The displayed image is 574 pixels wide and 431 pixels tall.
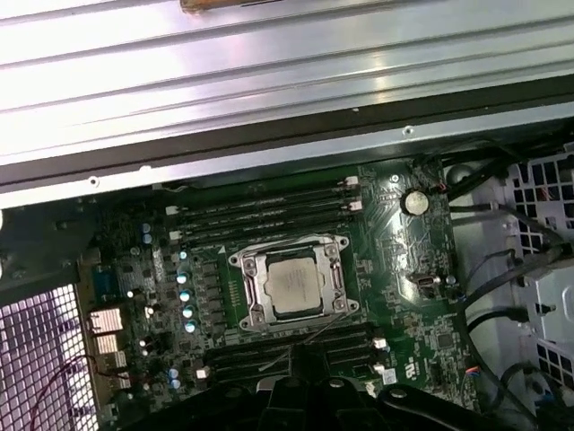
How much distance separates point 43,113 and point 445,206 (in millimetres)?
370

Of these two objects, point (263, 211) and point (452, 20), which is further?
point (452, 20)

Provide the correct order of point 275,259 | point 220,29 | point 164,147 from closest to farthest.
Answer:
point 164,147, point 275,259, point 220,29

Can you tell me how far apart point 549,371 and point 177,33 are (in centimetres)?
44.6

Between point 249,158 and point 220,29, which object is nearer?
point 249,158

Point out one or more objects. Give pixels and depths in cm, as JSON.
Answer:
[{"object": "chip", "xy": [293, 282], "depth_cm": 29.8}]

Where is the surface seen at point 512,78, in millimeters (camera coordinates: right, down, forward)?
(211, -132, 327)

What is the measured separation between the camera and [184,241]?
0.293 metres

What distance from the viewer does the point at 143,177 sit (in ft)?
0.503

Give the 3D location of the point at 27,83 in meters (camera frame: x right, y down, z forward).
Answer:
(-0.234, -0.123, 0.318)

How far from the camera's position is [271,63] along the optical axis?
324 mm

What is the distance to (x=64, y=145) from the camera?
0.323 meters

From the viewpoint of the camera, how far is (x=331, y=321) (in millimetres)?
306

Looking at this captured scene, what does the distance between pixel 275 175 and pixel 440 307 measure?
18.4cm

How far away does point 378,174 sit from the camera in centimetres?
30.7

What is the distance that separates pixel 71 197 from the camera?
6.04 inches

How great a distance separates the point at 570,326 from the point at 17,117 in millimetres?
468

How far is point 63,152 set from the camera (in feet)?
1.061
